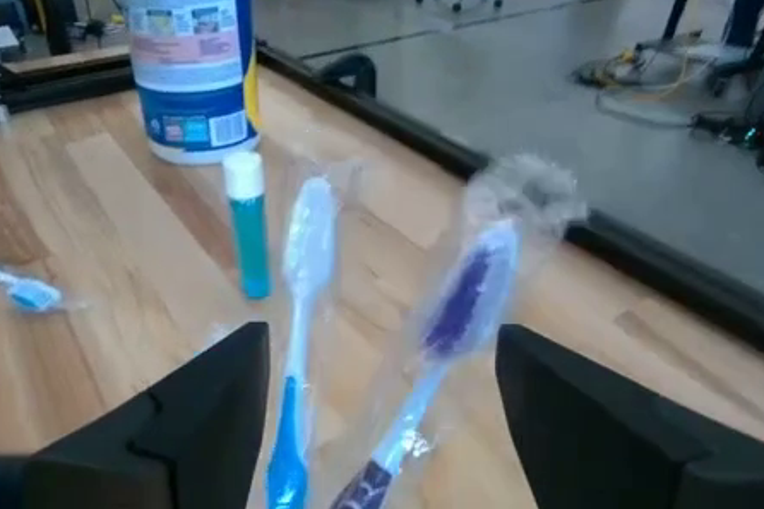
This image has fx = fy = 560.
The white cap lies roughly 22 centimetres from the fingertips.
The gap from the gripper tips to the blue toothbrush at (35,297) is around 31 centimetres.
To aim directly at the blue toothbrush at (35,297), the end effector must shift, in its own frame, down.
